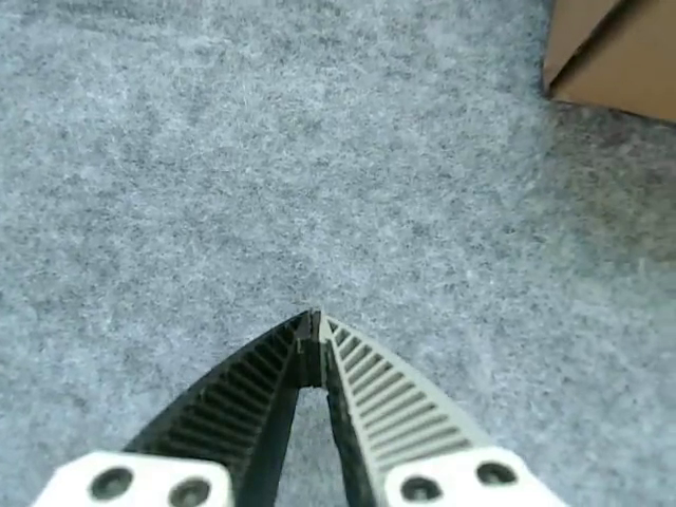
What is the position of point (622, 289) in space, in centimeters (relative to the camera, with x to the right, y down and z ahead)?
(7.8, 1.1, 12.8)

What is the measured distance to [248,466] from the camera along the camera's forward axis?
79mm

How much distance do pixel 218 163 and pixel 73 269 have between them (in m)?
0.05

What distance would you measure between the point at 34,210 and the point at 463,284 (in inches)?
4.71

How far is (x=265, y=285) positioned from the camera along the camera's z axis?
13.1 centimetres

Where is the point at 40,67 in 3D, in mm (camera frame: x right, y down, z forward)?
(-83, -52, 138)

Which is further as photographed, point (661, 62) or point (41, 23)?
point (41, 23)

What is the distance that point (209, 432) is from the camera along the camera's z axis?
85 mm

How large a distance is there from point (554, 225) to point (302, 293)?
7.0cm

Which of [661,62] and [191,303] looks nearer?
[661,62]

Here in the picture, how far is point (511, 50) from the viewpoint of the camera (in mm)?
136

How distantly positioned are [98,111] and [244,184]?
47 millimetres

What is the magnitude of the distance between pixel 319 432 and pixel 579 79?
4.35 inches

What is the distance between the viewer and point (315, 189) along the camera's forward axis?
0.437ft

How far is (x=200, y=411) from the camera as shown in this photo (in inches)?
3.51

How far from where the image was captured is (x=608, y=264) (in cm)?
12.8

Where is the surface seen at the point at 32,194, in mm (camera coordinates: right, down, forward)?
(-83, -15, 134)

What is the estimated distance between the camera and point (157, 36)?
0.14 metres

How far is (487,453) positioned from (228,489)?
40 mm

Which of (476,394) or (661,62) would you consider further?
(476,394)

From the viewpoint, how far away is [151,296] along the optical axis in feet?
0.43
